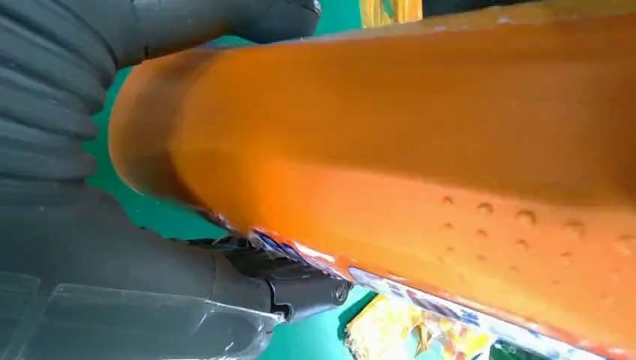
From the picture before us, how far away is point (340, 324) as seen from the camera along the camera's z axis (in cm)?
38.3

